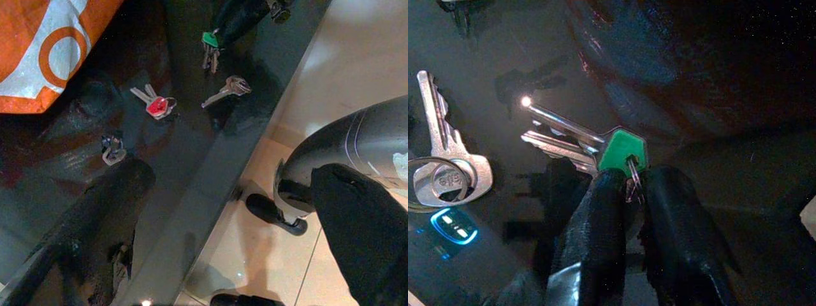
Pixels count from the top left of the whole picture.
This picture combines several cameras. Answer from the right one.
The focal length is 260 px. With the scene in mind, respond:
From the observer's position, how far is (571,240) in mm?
61

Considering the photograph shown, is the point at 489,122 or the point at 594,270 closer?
the point at 594,270

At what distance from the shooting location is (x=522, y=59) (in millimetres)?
107

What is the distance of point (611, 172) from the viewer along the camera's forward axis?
105 millimetres

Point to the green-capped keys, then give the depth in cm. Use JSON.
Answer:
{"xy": [621, 149], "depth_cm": 11.0}

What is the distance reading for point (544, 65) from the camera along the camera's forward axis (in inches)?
4.25

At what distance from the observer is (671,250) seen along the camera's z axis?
0.060 metres

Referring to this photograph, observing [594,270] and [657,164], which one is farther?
[657,164]

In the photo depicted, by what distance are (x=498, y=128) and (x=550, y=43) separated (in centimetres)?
4.2

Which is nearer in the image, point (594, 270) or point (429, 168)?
point (594, 270)

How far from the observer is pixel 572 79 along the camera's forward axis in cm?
11.0

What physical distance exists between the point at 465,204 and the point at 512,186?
20 millimetres

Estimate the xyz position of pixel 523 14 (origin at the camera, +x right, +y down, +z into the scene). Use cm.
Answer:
(-3.7, -5.7, 10.9)

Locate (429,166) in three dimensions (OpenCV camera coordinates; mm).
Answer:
(-68, 6, 95)

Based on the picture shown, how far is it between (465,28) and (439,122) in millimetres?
39

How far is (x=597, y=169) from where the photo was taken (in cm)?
10.9

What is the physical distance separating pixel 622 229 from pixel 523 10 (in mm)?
99

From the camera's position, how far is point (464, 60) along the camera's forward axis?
104 millimetres
